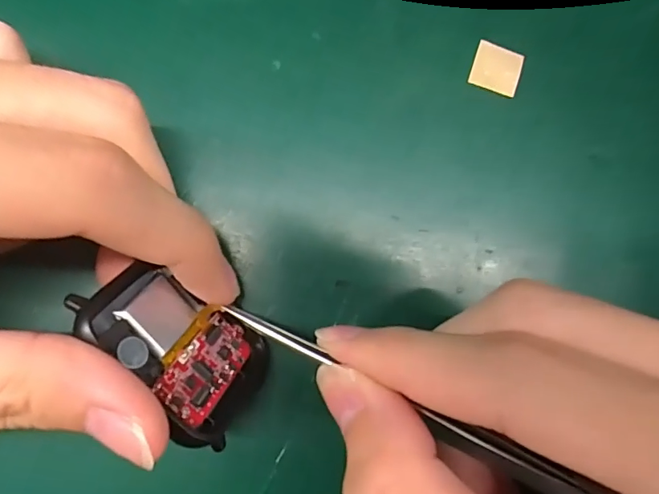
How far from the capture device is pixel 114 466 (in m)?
0.130

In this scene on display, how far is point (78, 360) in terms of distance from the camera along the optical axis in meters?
0.094

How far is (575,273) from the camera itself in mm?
231

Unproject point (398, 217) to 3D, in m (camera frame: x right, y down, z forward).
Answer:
(0.045, -0.019, 0.316)

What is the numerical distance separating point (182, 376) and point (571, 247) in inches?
7.84

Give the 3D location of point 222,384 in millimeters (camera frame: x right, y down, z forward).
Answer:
(-27, 35, 122)

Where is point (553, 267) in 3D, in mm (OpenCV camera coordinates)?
(114, 10, 244)

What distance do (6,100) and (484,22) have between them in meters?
0.247

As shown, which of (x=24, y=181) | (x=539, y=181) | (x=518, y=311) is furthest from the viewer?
(x=539, y=181)

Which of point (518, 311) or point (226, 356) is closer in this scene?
point (518, 311)

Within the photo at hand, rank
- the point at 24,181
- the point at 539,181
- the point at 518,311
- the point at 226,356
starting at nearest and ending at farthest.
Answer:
the point at 24,181
the point at 518,311
the point at 226,356
the point at 539,181

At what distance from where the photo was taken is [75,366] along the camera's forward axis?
3.67 inches

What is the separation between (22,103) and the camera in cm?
9.5

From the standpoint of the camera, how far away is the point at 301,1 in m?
0.280

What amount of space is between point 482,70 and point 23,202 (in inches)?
5.27

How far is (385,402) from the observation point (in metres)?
0.106

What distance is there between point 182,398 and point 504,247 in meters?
0.209

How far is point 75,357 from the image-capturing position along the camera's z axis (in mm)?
94

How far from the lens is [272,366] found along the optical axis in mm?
140

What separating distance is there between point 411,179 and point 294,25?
11.7 centimetres

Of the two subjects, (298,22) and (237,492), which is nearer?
(237,492)

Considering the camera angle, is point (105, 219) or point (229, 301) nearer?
point (105, 219)

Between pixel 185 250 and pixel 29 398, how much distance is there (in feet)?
0.134
